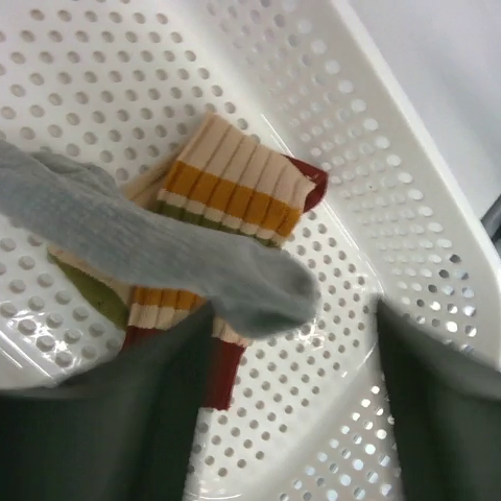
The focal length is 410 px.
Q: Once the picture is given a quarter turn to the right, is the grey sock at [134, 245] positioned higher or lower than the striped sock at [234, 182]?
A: Higher.
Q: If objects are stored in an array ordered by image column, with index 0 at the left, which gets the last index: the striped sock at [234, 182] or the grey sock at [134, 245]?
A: The striped sock.
